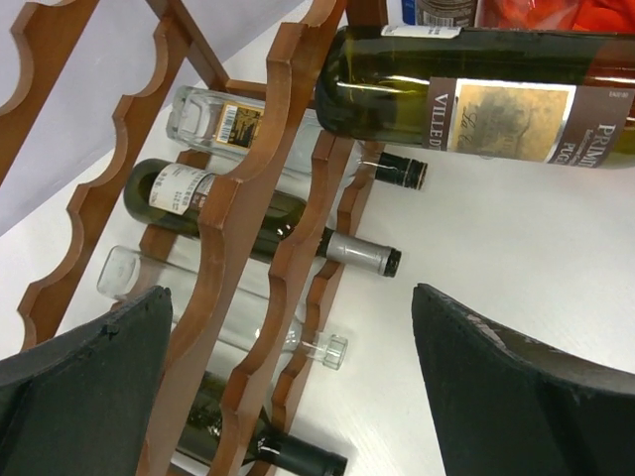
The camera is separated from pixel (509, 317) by 40.3 cm.
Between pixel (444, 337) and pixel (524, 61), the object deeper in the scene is pixel (524, 61).
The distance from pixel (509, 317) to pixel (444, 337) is 32.0 cm.
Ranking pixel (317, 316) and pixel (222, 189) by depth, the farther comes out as pixel (317, 316).
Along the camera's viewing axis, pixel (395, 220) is 45.5 cm out.
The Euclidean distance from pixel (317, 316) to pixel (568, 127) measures 25.4 cm.
